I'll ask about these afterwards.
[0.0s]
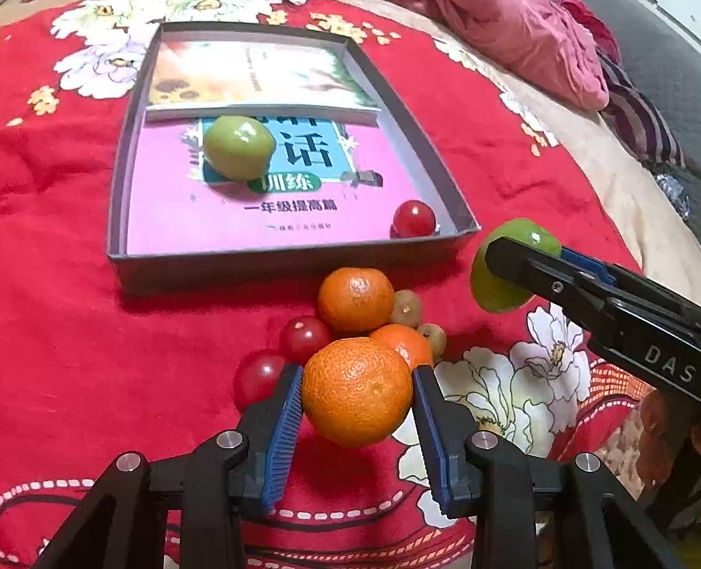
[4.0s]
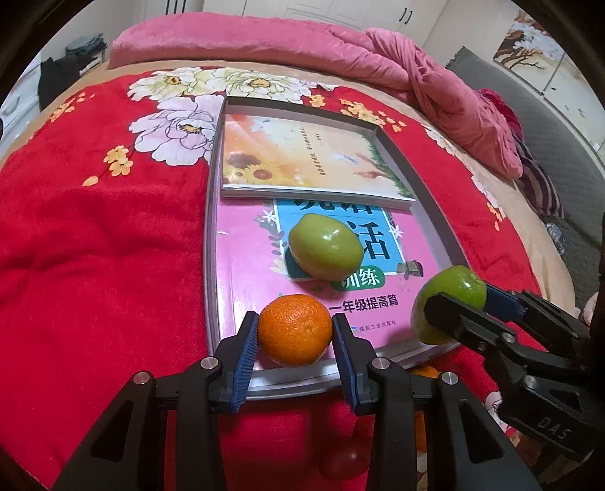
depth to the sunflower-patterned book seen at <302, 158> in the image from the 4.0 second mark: 22 centimetres.
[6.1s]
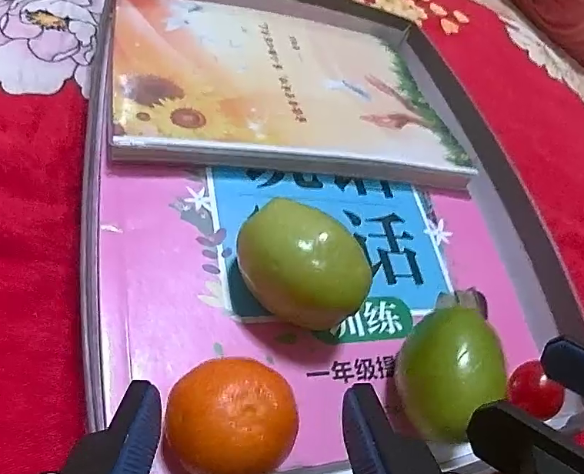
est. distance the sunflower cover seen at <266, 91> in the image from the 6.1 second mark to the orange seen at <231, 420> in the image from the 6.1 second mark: 18 centimetres.
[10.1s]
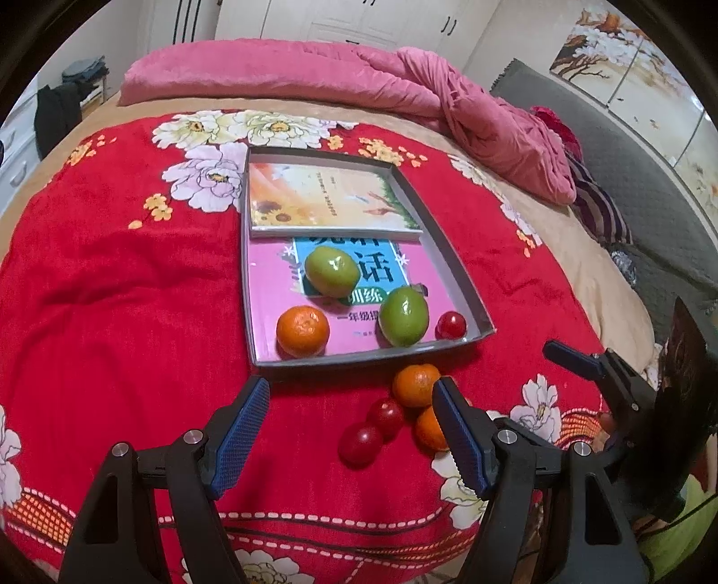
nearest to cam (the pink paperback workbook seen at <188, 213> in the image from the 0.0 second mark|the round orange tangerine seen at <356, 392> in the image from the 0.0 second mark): The round orange tangerine.
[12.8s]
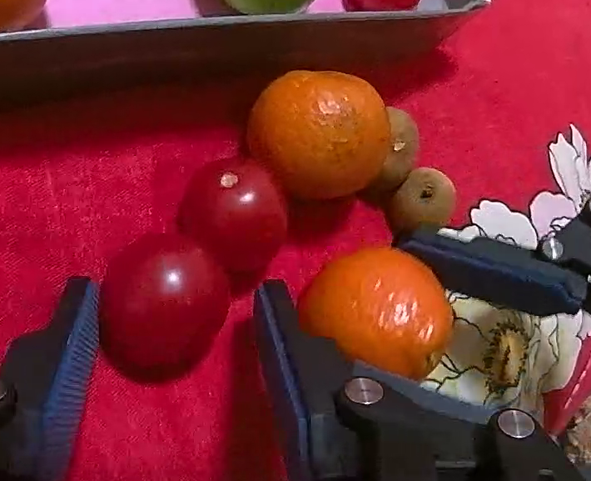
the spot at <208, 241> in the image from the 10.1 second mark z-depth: 23 centimetres.
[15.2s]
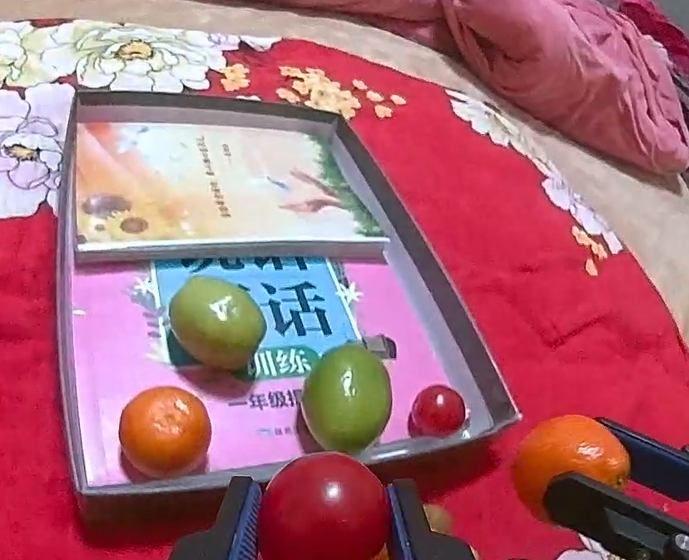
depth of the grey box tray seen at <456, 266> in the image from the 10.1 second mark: 30 centimetres.
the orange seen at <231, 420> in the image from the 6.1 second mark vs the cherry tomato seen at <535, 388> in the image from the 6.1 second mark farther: The cherry tomato.
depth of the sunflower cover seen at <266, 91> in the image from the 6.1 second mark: 24 centimetres.
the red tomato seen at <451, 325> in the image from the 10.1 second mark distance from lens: 25 centimetres.
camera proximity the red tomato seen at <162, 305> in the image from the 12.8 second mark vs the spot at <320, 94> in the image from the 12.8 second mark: The red tomato seen at <162, 305> in the image from the 12.8 second mark.
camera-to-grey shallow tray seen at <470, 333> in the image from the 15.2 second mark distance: 30 centimetres.
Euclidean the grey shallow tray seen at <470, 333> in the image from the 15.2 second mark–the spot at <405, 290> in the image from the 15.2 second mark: 6 centimetres.
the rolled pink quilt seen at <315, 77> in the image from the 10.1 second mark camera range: 52 centimetres.
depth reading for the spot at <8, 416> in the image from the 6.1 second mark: 12 centimetres.
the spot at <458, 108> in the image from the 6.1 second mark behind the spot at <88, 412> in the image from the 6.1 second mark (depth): 19 centimetres.
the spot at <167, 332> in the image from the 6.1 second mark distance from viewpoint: 16 centimetres.
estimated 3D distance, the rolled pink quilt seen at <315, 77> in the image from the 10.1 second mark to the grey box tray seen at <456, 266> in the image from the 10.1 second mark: 62 centimetres.
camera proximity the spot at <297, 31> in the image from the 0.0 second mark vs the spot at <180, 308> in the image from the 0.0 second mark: The spot at <180, 308> in the image from the 0.0 second mark.
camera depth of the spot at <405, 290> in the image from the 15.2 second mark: 35 centimetres.
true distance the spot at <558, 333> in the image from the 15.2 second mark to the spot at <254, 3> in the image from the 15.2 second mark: 62 centimetres.
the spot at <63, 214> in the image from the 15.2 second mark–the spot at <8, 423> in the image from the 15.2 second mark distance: 12 centimetres.
